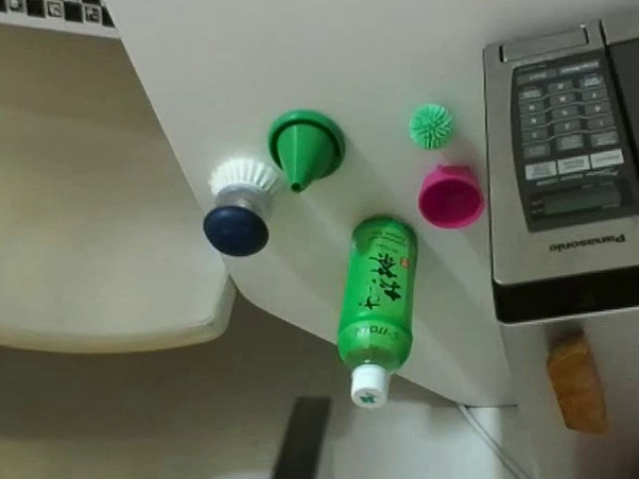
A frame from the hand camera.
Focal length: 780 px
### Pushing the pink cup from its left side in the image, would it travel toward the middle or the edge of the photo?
the edge

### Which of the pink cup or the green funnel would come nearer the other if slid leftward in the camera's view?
the pink cup

